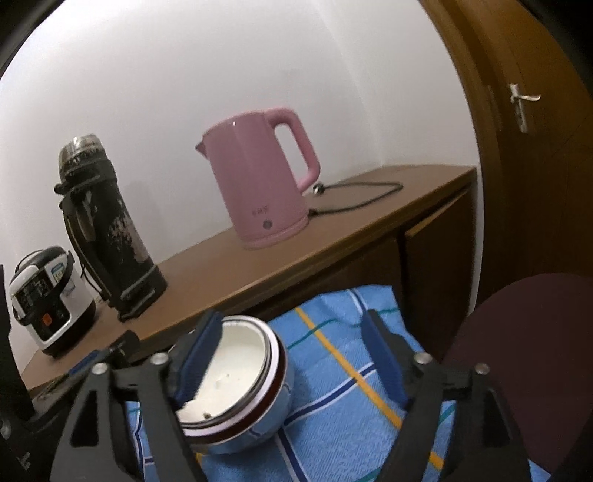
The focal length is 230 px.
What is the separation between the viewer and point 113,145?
45.0 cm

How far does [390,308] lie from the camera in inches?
10.04

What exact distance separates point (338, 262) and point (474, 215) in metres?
0.483

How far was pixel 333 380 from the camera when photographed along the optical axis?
17.1 cm

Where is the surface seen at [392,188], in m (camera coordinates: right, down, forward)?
(0.224, -0.142, 0.447)

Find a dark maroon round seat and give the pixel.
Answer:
(519, 356)

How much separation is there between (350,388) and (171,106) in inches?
28.65

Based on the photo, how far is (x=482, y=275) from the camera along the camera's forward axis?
1.699ft

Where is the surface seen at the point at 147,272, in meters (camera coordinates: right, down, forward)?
(-0.246, 0.032, 0.340)

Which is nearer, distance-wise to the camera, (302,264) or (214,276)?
(302,264)

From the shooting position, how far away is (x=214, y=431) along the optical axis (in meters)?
0.098

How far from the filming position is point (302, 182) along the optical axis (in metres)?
0.409

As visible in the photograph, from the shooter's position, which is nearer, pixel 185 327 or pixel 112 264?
pixel 185 327

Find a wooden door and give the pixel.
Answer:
(526, 148)

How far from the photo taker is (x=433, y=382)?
0.181ft

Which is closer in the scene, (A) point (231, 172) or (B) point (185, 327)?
(B) point (185, 327)

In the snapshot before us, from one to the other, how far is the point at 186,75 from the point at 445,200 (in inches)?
29.74

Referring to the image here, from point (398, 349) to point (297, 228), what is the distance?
331mm

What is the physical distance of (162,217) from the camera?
1.858 ft
